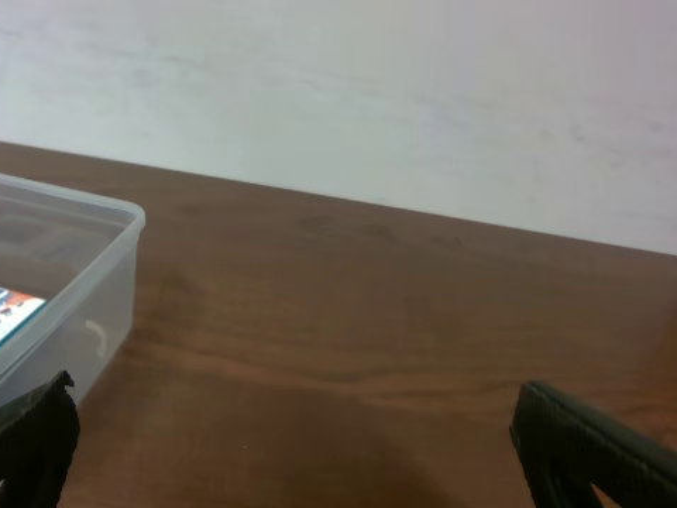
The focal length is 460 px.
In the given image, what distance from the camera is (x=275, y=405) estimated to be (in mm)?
309

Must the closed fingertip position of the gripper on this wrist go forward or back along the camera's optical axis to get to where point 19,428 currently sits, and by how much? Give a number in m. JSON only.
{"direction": "back", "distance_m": 0.021}

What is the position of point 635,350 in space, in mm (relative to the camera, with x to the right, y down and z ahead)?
(274, 90, 454)

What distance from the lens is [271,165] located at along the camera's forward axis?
59.1 centimetres

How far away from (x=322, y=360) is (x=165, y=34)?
0.407 meters

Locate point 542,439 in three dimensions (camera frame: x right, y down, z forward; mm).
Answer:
(37, 34, 87)

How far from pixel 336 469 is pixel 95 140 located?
511 mm

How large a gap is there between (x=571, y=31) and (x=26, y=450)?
0.612 metres

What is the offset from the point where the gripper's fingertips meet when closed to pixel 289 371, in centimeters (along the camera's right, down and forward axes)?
(-2.7, 5.3, 24.4)

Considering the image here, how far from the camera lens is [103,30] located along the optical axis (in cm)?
49.8

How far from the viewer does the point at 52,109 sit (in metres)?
0.545

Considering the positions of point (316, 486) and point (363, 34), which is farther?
point (363, 34)

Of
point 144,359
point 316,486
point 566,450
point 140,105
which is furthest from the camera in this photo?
point 140,105

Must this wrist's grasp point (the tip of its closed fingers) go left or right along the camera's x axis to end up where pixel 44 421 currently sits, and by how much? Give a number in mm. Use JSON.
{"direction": "left", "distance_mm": 45}

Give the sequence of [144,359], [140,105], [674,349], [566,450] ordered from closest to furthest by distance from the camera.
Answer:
[566,450] < [144,359] < [674,349] < [140,105]

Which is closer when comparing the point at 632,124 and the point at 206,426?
the point at 206,426

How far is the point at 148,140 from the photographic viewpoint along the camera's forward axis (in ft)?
1.864

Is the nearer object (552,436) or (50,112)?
(552,436)

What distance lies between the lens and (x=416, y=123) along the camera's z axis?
56.7 cm

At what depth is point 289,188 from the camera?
2.001 feet

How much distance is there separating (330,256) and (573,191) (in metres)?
0.346

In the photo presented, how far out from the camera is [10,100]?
1.765 feet

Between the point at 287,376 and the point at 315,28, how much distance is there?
0.376m

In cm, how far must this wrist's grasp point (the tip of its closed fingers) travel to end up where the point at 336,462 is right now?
20.9

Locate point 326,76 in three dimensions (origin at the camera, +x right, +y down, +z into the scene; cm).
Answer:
(-1.5, -20.5, 52.9)

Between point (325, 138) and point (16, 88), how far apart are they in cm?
39.3

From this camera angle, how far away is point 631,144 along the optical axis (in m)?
0.595
